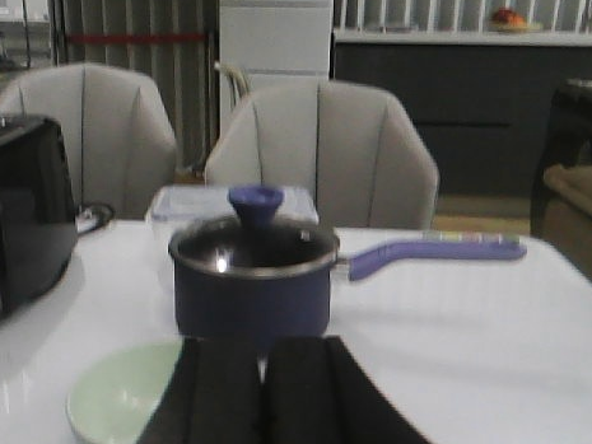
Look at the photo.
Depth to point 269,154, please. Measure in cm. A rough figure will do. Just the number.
138
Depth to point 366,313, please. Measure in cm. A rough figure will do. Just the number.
70
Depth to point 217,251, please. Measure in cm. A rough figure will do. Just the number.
61
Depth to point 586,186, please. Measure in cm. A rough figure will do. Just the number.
163
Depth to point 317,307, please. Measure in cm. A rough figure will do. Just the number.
61
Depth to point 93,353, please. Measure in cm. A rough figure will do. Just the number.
60
